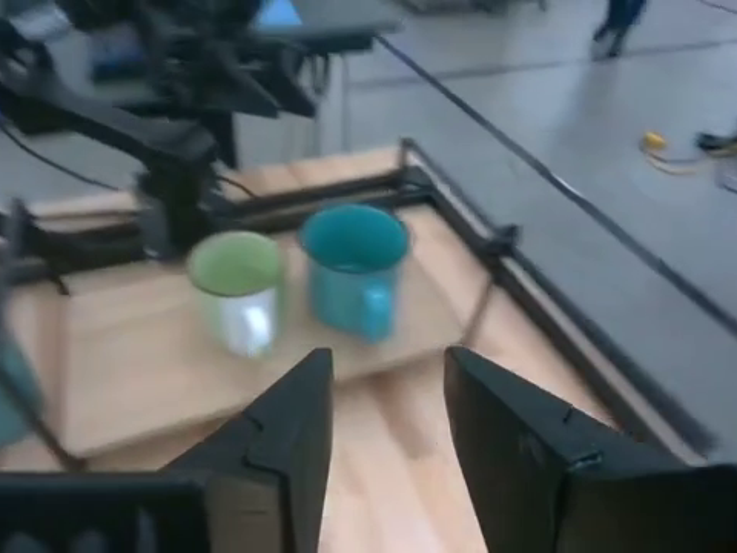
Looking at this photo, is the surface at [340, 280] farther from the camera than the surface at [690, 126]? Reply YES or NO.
NO
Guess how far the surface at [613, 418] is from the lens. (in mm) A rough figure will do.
About 536 mm
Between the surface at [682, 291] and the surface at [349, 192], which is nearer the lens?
The surface at [349, 192]
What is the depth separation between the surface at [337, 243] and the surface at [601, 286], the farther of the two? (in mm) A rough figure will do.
About 1591 mm
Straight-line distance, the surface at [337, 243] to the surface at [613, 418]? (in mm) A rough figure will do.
About 346 mm
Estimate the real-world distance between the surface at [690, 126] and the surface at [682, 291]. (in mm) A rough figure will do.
About 1690 mm
